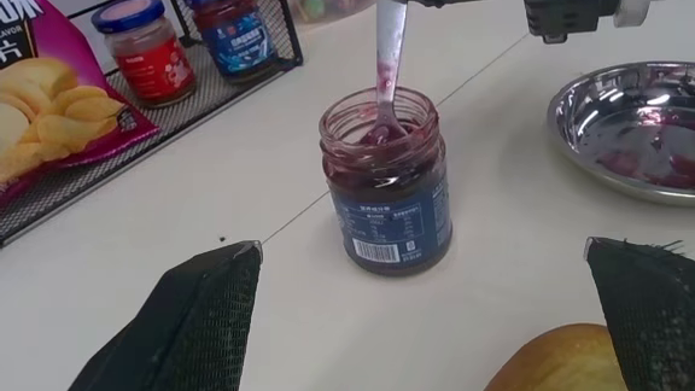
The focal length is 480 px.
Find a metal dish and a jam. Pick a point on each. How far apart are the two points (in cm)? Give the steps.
Metal dish: at (677, 133), depth ~ 28.4 cm
Jam: at (387, 186), depth ~ 20.5 cm
Difference in the image plane ~ 17.7 cm
Depth difference = 28.4 - 20.5 = 7.9 cm
Distance = sqrt(difference in the image plane**2 + depth difference**2) = sqrt(17.7**2 + 7.9**2) = 19.4 cm
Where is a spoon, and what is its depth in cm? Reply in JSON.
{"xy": [387, 129], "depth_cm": 21.1}
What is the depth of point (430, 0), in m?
0.206
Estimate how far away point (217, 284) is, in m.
0.078
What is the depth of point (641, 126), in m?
0.295
